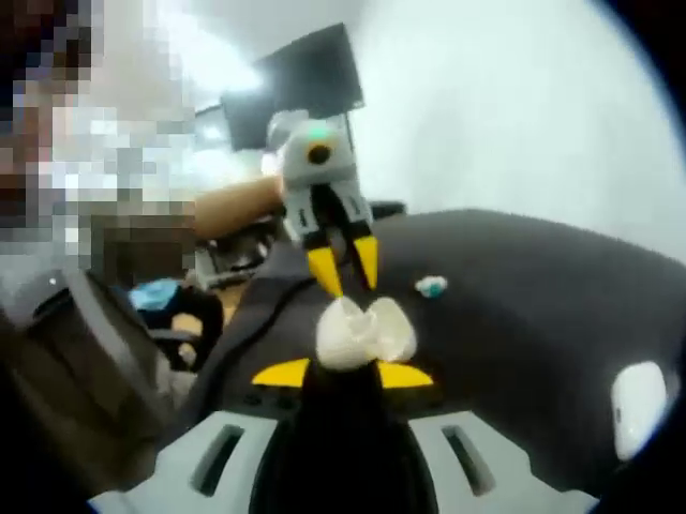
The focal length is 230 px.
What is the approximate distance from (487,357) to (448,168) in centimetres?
90.9

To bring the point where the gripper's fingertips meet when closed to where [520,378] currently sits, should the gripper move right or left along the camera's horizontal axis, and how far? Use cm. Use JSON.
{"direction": "right", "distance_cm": 8.5}

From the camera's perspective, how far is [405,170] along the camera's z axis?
118.4 centimetres

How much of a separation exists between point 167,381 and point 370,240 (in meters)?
0.428

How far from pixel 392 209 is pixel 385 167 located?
12.68 inches

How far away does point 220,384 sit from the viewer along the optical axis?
0.389 feet

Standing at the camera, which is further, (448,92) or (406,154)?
(406,154)

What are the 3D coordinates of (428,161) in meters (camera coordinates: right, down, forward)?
(0.396, -0.459, 0.945)

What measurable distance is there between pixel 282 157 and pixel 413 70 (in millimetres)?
1028

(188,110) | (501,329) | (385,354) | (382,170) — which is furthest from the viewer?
(188,110)

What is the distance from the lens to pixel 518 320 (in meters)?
0.129

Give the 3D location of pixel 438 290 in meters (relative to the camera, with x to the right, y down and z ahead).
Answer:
(0.086, 0.029, 0.193)

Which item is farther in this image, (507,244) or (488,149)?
(488,149)

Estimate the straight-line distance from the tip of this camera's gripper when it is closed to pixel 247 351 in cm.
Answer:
9.3

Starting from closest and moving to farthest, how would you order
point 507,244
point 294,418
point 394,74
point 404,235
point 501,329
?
point 294,418, point 501,329, point 507,244, point 404,235, point 394,74

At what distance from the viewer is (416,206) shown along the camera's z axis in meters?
1.186

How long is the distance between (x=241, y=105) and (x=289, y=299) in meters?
0.940

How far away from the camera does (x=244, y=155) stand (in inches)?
85.93

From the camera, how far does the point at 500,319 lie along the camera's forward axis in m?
0.138

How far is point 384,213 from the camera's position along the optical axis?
1.376 meters

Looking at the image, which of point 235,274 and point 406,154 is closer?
point 406,154

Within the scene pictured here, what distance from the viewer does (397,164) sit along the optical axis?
4.142 feet

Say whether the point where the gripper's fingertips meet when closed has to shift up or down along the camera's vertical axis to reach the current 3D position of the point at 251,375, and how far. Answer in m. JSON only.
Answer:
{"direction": "down", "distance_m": 0.023}

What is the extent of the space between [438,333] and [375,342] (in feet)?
0.200

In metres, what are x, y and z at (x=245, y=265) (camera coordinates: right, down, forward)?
(-0.874, 0.058, 1.894)

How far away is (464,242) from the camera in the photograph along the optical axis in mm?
344

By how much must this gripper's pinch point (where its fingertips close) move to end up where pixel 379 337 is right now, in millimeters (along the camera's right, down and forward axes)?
(8, -13, -13)
